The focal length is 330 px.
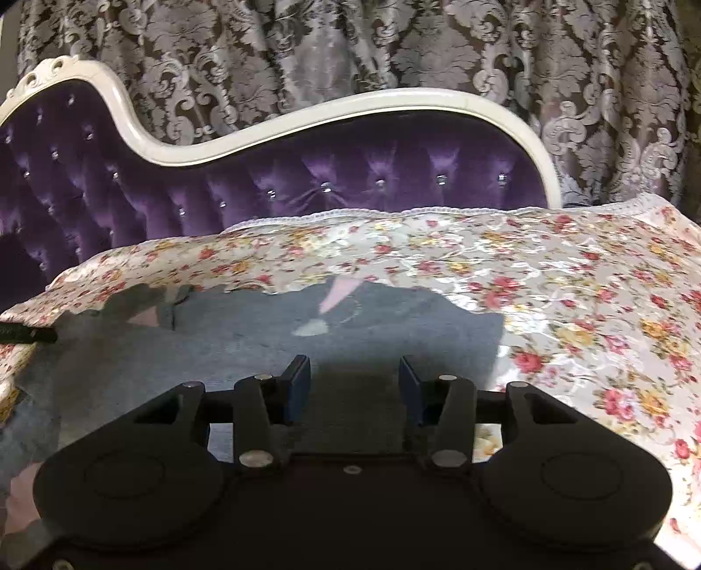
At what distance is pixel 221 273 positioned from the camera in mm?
375

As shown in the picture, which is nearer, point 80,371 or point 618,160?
point 80,371

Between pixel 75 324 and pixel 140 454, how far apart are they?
36.4 centimetres

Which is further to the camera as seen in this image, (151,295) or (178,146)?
(178,146)

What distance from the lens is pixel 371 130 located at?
46.7 cm

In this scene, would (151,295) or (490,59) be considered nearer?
(151,295)

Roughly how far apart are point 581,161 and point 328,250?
1.610 feet

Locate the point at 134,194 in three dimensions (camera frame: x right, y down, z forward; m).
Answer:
(-0.447, -0.189, 0.532)

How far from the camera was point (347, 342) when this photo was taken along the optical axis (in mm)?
226

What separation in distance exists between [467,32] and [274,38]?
317mm

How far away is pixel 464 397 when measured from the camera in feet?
0.268

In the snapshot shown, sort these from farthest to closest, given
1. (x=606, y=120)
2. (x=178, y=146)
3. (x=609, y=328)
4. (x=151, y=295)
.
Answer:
(x=178, y=146) > (x=606, y=120) > (x=151, y=295) > (x=609, y=328)

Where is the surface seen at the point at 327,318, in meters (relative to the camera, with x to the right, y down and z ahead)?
(-0.022, 0.024, 0.255)

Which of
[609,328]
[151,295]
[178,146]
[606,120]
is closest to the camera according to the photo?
[609,328]

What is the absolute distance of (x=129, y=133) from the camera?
509 millimetres

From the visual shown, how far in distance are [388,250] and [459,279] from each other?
0.106m

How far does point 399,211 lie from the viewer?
500 mm

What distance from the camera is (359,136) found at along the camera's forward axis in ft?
1.546

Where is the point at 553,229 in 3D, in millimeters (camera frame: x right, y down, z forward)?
(266, -78, 375)

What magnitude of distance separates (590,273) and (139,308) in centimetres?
47.1

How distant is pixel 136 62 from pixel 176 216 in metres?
0.417

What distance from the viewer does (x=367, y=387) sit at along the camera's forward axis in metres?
0.189

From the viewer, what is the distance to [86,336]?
25.6 cm
